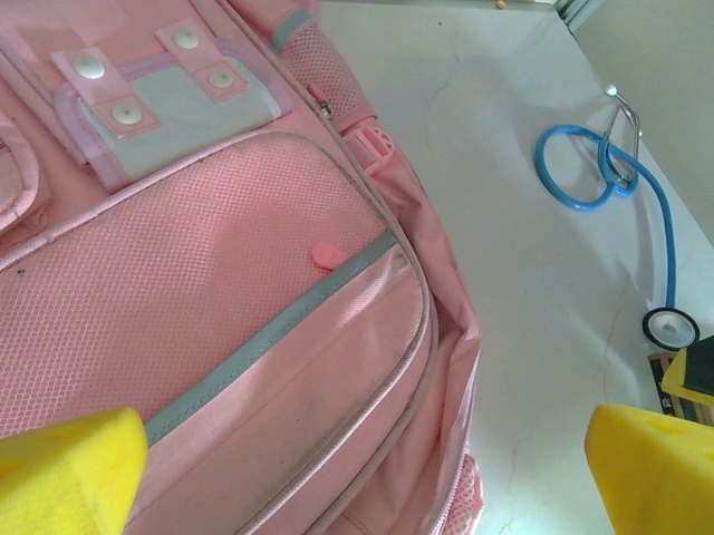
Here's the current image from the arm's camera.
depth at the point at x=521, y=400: 33.5 centimeters
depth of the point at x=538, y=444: 32.5 centimeters
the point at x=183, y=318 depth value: 18.8 centimeters
